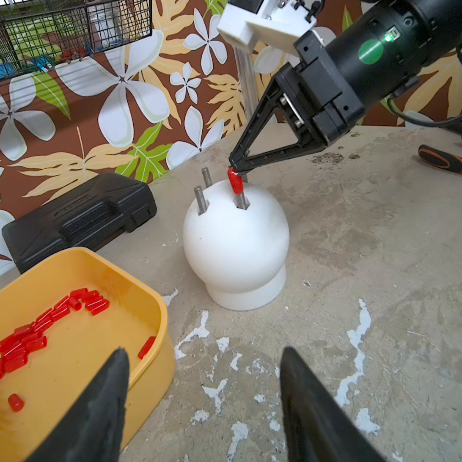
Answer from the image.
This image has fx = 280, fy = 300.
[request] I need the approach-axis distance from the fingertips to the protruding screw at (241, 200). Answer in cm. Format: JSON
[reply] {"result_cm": 18.4}
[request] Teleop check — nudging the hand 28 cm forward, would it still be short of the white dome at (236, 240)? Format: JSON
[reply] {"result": false}
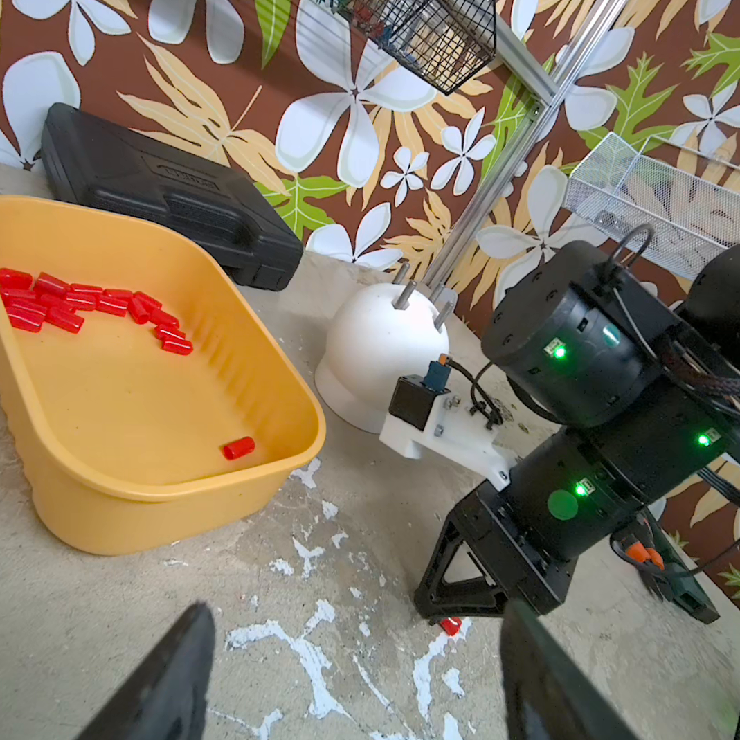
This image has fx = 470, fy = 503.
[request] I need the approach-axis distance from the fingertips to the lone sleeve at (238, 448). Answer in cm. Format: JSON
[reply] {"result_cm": 20.3}
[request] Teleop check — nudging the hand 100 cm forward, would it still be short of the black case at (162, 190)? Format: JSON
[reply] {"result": false}
